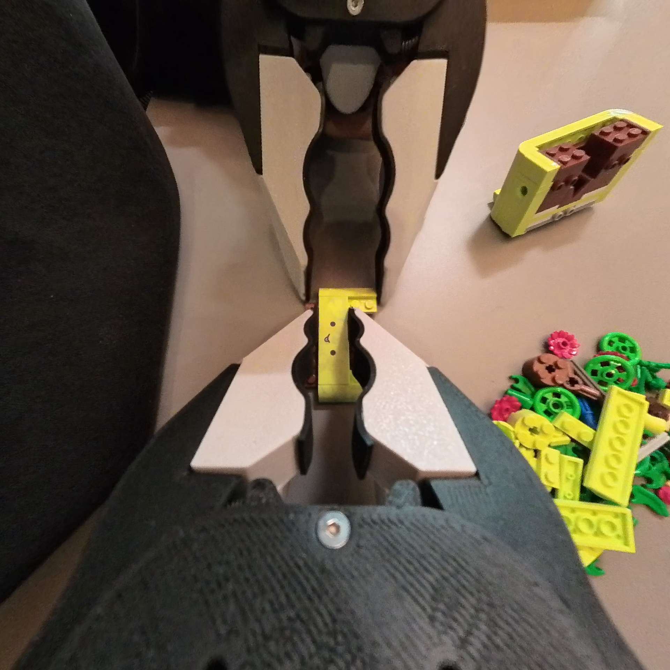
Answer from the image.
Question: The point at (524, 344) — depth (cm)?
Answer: That's 15.3 cm.

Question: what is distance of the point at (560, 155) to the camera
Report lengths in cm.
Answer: Roughly 14.0 cm from the viewpoint.

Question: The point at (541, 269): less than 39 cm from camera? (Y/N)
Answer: Y

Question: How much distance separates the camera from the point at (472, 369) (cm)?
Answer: The depth is 15.0 cm.

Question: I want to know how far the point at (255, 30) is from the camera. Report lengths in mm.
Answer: Approximately 104 mm.

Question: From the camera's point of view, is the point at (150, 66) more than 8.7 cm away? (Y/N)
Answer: Y

